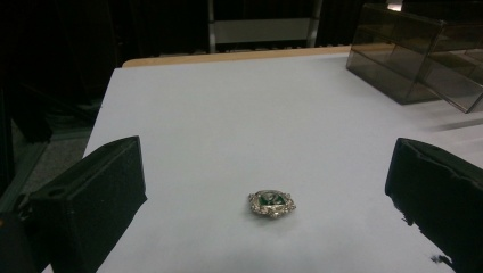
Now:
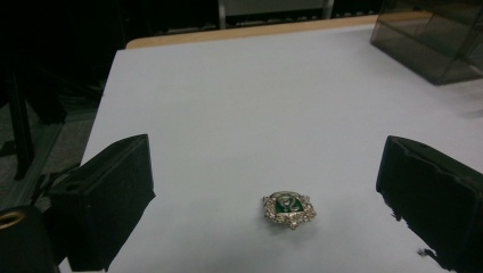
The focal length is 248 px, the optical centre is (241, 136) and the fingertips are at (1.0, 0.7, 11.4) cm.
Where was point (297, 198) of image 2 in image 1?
[280, 195]
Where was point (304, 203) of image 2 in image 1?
[285, 198]
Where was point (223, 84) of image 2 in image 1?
[214, 100]
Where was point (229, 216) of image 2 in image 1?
[218, 211]
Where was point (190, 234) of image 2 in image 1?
[181, 229]
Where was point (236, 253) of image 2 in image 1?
[224, 242]
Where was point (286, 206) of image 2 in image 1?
[269, 200]
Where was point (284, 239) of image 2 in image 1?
[269, 230]
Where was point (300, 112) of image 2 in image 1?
[283, 125]
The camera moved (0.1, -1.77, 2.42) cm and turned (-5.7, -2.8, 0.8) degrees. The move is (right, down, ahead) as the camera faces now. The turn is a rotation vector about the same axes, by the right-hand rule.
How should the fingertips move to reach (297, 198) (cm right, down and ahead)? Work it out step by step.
Match in image 1: (280, 195)
Lens distortion: small
With the camera's turn undone = (280, 195) rotated by (5.7, 2.8, -0.8) degrees = (292, 169)
Parallax in y = 169 - 198 = -29 px
Pixels from centre = 169 - 136 = 33 px
Depth = (focal length * move down - pixels from centre * move ahead) / parallax = (248 * (-1.77) - 33 * 2.42) / (-29) = (-438.96 - 79.86) / (-29) = -518.82 / (-29) = 17.9 cm
Right of the camera = (x - centre x) * depth / focal length = (297 - 241) * 17.9 / 248 = 4.0 cm
Down from the camera = (y - centre y) * depth / focal length = (198 - 136) * 17.9 / 248 = 4.5 cm
From the fingertips = (right, down, depth) - fingertips = (4.0, 4.5, 17.9) - (1.0, 0.7, 11.4) = (3.0, 3.8, 6.5) cm
Would closing now pinch that exact spot? no
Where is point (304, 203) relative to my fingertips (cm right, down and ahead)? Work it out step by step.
Match in image 1: (285, 198)
Lens distortion: small
With the camera's turn undone = (285, 198) rotated by (5.7, 2.8, -0.8) degrees = (297, 172)
Parallax in y = 172 - 203 = -31 px
Pixels from centre = 172 - 136 = 36 px
Depth = (focal length * move down - pixels from centre * move ahead) / parallax = (248 * (-1.77) - 36 * 2.42) / (-31) = (-438.96 - 87.12) / (-31) = -526.08 / (-31) = 17.0 cm
Right of the camera = (x - centre x) * depth / focal length = (304 - 241) * 17.0 / 248 = 4.3 cm
Down from the camera = (y - centre y) * depth / focal length = (203 - 136) * 17.0 / 248 = 4.6 cm
From the fingertips = (right, down, depth) - fingertips = (4.3, 4.6, 17.0) - (1.0, 0.7, 11.4) = (3.3, 3.9, 5.6) cm
Would closing now pinch that exact spot? no
